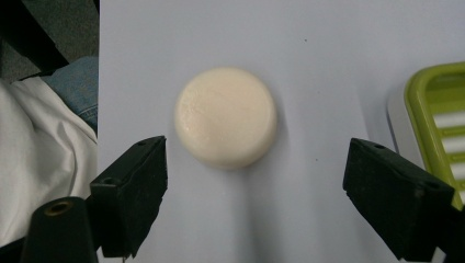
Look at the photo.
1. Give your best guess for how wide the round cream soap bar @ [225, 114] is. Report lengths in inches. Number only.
2.4
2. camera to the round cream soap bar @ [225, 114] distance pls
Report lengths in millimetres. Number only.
144
